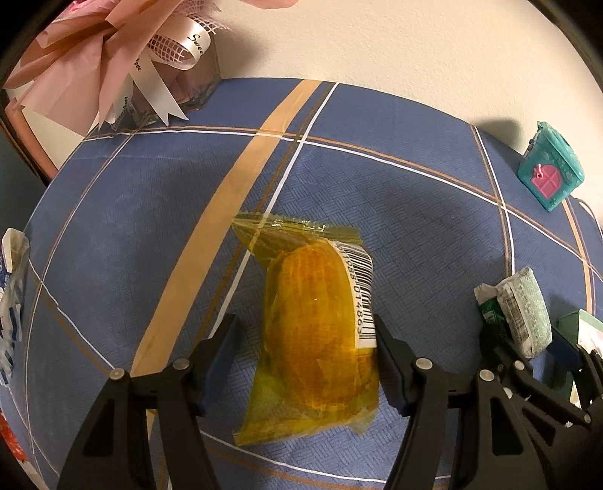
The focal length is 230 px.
Which one is closer to the lens, the yellow snack packet seen at (316, 339) or the blue plaid counter seen at (150, 226), in this image? Answer: Should be the yellow snack packet.
Work out how far the spot at pixel (238, 66) is from the camera's viewpoint. (in metres) Answer: Estimated at 0.245 m.
Depth to the spot at pixel (421, 102), please. (in metres) Answer: Close to 0.225 m.
farther from camera: the spot at pixel (253, 71) or the spot at pixel (460, 307)? Answer: The spot at pixel (253, 71) is the more distant one.
